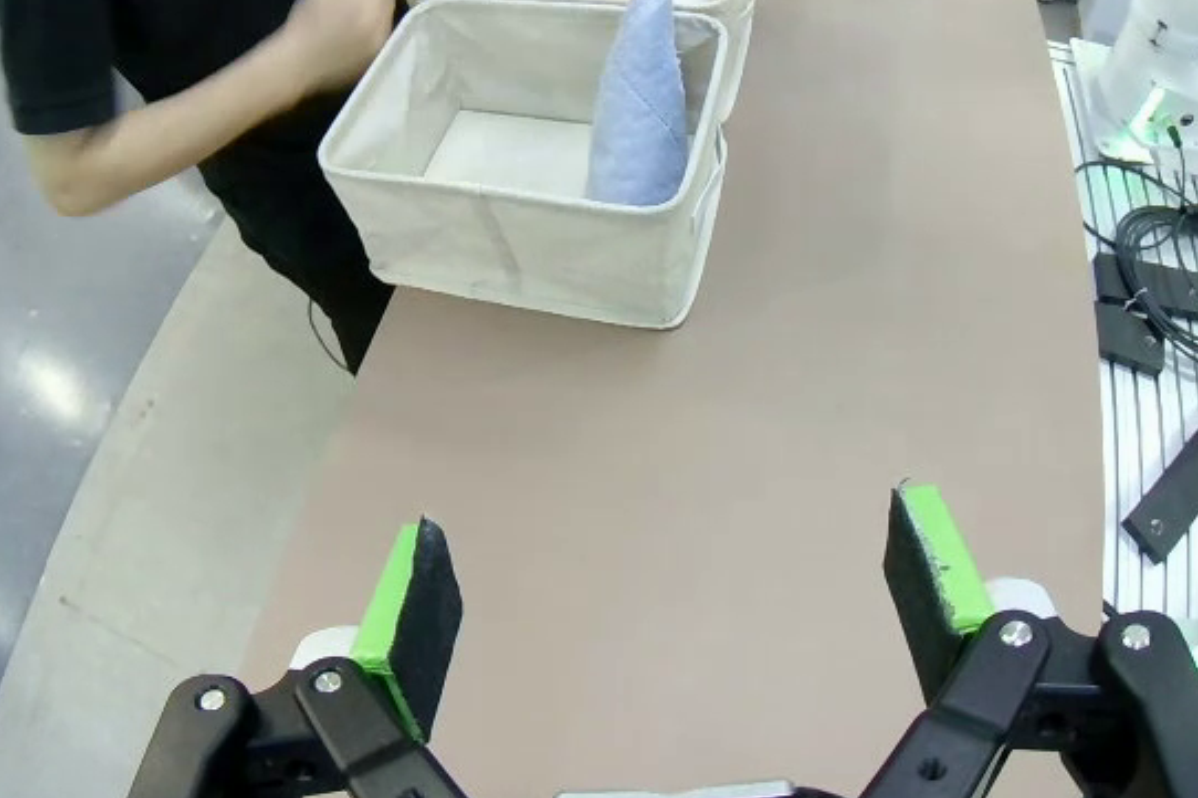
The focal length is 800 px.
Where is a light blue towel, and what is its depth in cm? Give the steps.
Pixel: (639, 116)
Endpoints: (599, 84), (683, 92)
Size in the image = √((683 − 599)² + (92 − 84)²) = 84 px
Physical size ≈ 6.4 cm
Depth = focal length × physical size / size in the image = 800 × 6.4 / 84 = 61.0 cm
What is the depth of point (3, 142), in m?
2.341
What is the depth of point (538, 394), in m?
0.603
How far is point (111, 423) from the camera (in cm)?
165.9
